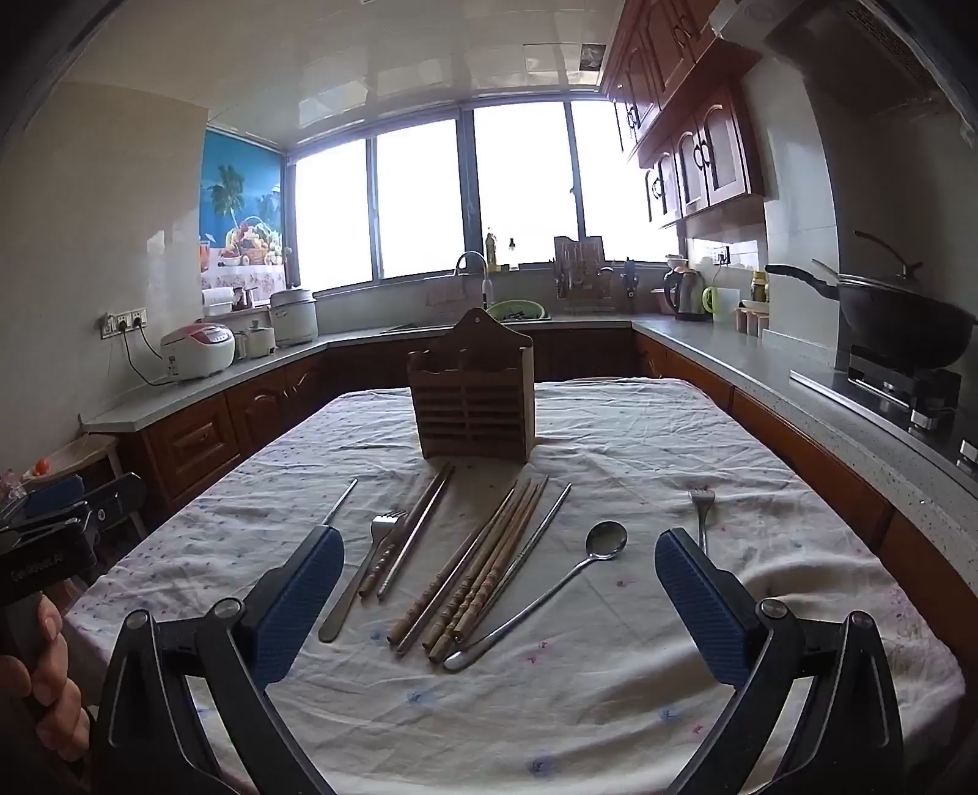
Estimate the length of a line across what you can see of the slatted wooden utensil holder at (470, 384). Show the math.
Physical span ≈ 19.2 cm
Edges: (471, 310), (471, 455)
Span in the image = 455 − 310 = 145 px
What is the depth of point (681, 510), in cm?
32.9
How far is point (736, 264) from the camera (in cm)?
138.0
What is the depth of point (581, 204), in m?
1.99
